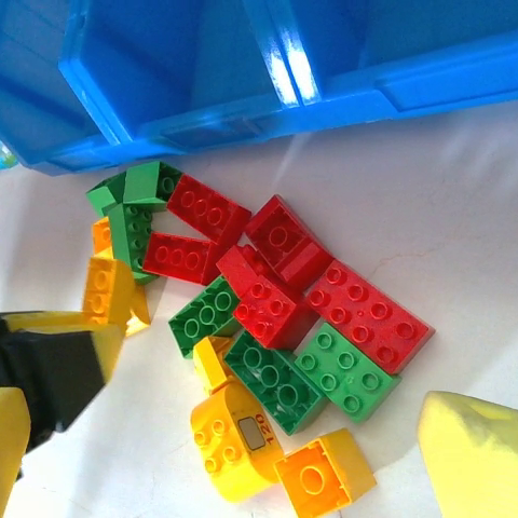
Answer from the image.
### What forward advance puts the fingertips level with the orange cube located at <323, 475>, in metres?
0.069

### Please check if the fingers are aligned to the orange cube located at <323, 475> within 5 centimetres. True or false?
false

